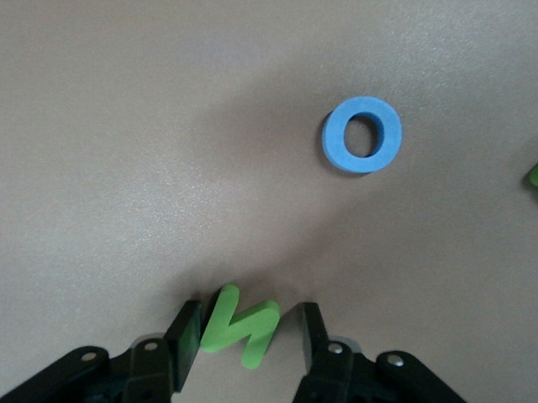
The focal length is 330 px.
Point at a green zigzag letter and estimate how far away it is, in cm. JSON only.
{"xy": [242, 330], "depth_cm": 14.7}
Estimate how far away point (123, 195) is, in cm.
14.7
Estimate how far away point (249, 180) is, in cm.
14.7
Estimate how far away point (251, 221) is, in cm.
14.9
